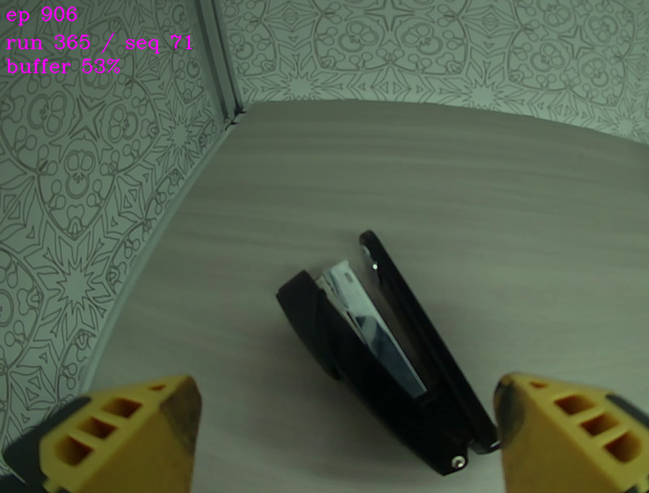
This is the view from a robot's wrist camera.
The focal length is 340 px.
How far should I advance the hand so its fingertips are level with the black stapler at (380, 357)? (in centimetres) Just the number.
6.1
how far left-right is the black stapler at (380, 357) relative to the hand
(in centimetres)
right by 1.9
